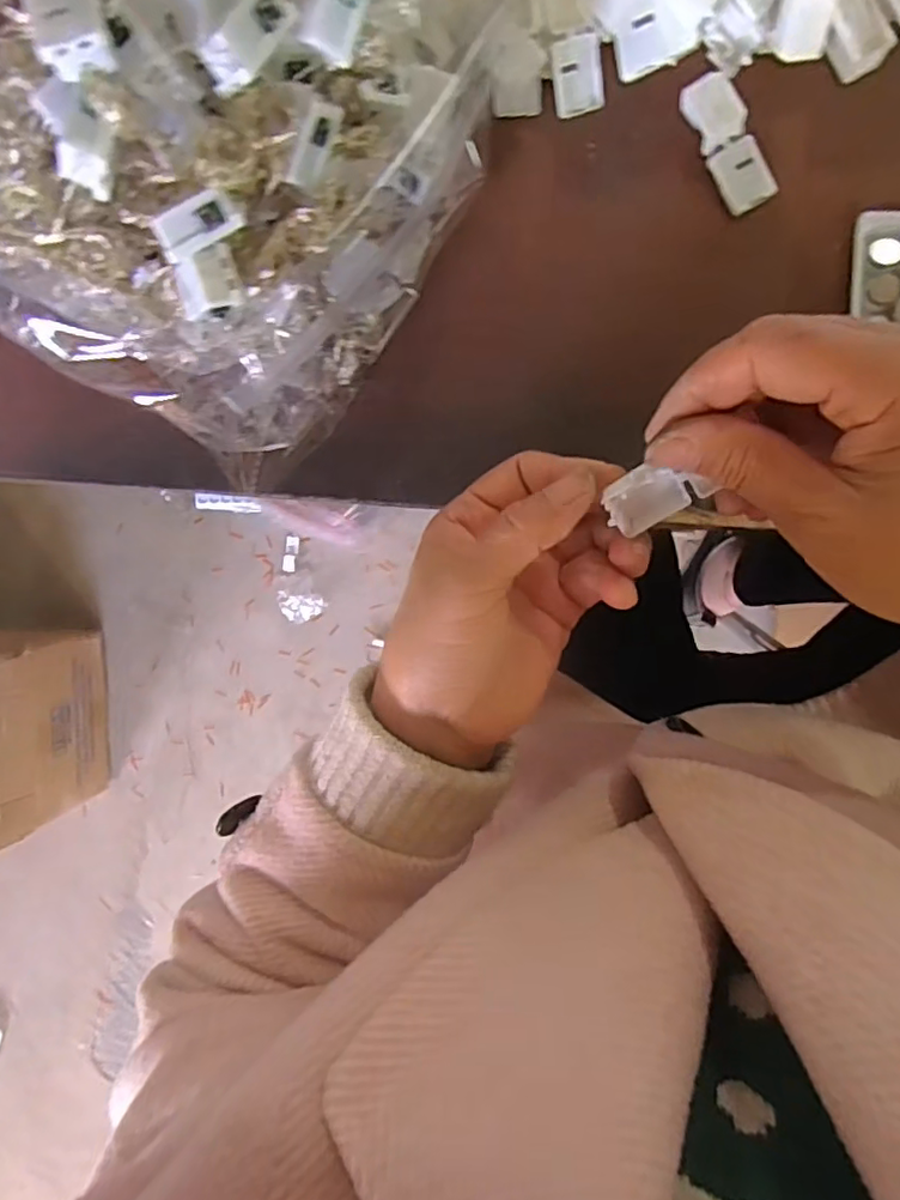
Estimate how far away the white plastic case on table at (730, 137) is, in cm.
29.5
